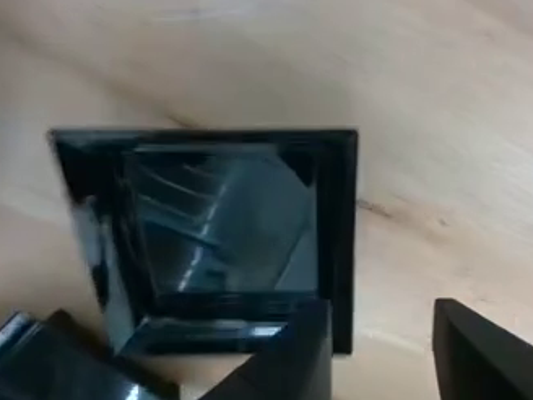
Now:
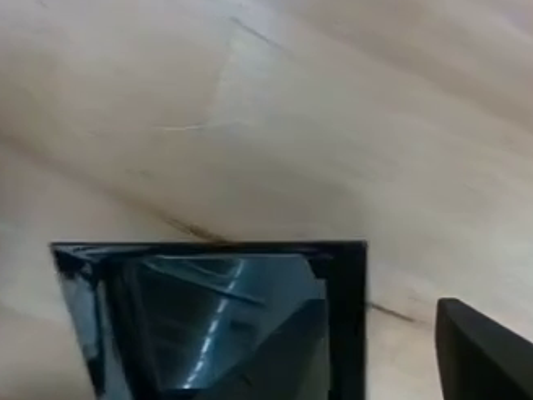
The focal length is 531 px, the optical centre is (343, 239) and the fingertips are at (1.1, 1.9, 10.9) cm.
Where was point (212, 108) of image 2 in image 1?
out of view
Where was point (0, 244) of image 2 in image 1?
out of view
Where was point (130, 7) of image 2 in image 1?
out of view
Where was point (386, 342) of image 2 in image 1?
[372, 239]
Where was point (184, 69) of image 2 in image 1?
out of view
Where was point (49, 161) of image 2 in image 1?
[43, 51]
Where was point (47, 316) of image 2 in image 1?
[42, 214]
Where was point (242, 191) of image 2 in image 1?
[234, 81]
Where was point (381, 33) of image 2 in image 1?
out of view
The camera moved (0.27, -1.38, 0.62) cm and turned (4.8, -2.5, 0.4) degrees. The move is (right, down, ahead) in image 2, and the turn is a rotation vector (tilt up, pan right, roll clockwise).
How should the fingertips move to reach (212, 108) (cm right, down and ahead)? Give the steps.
In image 1: out of view, so can't triangulate
Depth ≈ 10.6 cm
Right of the camera = (x − centre x) × depth ÷ focal length = (212 − 343) × 10.6 ÷ 531 = -2.6 cm
Down from the camera = (y − centre y) × depth ÷ focal length = (108 − 239) × 10.6 ÷ 531 = -2.6 cm
From the fingertips = (right, down, depth) − fingertips = (-2.6, -2.6, 10.6) − (1.1, 1.9, 10.9) = (-3.7, -4.5, -0.3) cm
Is that point where the fingertips would close? no
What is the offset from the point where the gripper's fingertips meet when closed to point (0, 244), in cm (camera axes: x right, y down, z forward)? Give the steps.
In image 1: out of view, so can't triangulate
Depth ≈ 12.1 cm
Right of the camera = (x − centre x) × depth ÷ focal length = (0 − 343) × 12.1 ÷ 531 = -7.8 cm
Down from the camera = (y − centre y) × depth ÷ focal length = (244 − 239) × 12.1 ÷ 531 = 0.1 cm
From the fingertips = (right, down, depth) − fingertips = (-7.8, 0.1, 12.1) − (1.1, 1.9, 10.9) = (-8.9, -1.8, 1.2) cm
Is that point where the fingertips would close? no
